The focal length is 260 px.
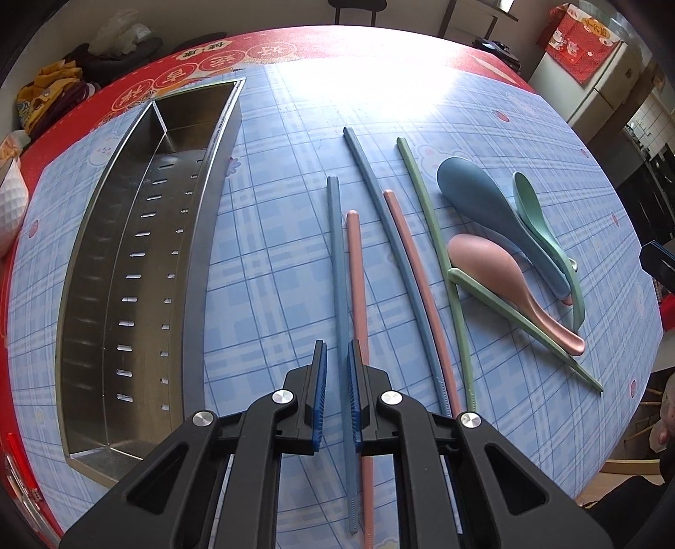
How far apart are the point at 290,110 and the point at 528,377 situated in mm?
290

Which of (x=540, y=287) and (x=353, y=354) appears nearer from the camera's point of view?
(x=353, y=354)

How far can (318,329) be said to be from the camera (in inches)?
5.40

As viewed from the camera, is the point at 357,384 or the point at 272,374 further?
the point at 272,374

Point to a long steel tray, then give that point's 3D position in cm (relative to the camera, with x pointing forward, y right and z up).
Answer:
[127, 262], at (13.6, -14.3, 1.3)

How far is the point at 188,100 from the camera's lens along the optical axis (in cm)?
15.7

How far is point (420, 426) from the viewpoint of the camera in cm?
6.3

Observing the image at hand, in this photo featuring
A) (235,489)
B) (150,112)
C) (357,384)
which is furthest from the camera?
(150,112)

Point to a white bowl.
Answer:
(11,203)

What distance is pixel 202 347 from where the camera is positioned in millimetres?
124

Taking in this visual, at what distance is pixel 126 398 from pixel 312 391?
12.8 centimetres

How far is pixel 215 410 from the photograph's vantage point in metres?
0.116

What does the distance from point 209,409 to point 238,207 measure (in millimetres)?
125

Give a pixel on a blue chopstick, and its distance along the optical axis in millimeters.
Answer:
(336, 254), 152 millimeters

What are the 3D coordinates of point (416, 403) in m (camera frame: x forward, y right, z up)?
(0.074, 0.026, -0.039)

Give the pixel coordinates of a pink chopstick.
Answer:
[357, 270]

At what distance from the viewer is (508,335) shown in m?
0.145

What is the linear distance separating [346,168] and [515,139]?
9.53 inches

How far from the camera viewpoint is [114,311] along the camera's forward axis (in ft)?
0.408

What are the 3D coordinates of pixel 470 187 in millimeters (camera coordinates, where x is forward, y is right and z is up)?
(159, 97, 67)

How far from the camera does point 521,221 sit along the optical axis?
0.172 metres
